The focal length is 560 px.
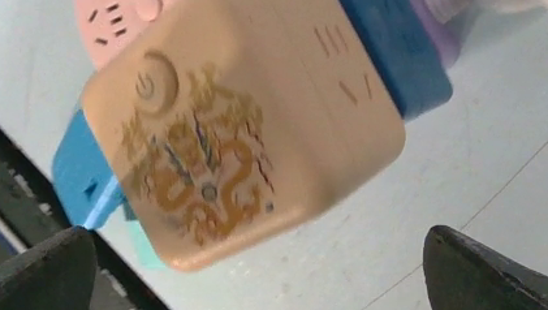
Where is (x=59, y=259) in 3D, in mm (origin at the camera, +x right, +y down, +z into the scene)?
(-48, 23, 123)

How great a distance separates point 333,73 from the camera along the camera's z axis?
0.446 ft

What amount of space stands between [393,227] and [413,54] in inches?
4.42

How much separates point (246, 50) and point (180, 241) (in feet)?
0.166

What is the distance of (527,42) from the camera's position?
0.230m

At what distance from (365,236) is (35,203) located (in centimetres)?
24.1

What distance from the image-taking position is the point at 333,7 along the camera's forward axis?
0.154 m

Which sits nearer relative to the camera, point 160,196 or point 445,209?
point 160,196

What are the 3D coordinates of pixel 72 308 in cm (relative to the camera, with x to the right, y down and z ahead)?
(-4.8, 3.6, 13.1)

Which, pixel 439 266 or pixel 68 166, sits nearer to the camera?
pixel 439 266

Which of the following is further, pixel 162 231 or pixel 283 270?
pixel 283 270

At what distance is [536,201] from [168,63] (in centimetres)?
18.6

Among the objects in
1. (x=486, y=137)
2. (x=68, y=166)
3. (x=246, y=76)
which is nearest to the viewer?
(x=246, y=76)

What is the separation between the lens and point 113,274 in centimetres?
38.0

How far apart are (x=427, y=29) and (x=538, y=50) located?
4.6 centimetres

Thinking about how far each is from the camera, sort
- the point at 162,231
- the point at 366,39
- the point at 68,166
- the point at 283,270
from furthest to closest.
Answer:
1. the point at 68,166
2. the point at 283,270
3. the point at 366,39
4. the point at 162,231

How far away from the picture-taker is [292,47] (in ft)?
0.406

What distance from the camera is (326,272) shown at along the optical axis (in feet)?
0.988

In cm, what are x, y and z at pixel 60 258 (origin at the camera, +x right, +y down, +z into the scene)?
(-4.8, 2.3, 12.4)

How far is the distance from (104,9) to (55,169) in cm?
11.6

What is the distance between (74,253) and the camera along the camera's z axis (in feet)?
0.438

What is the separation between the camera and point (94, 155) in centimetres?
32.1

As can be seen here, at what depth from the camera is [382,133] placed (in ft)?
0.474
